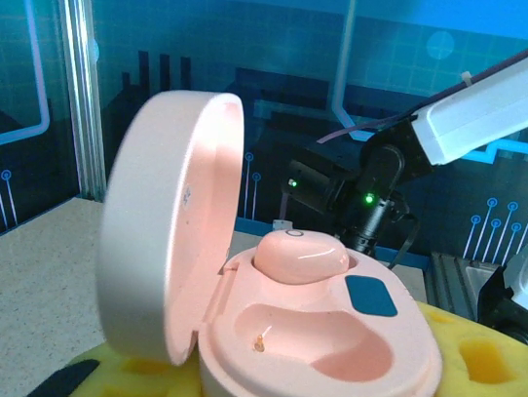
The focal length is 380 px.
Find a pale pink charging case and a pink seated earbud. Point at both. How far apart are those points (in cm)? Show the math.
Pale pink charging case: at (274, 322), depth ≈ 6.4 cm
Pink seated earbud: at (293, 258), depth ≈ 7.9 cm
Difference in the image plane ≈ 0.9 cm
Depth difference = 7.9 − 6.4 = 1.5 cm
Straight-line distance = √(difference in the image plane² + depth difference²) = √(0.9² + 1.5²) = 1.7 cm
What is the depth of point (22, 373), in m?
0.403
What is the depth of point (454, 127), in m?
0.347
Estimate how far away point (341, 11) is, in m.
0.624
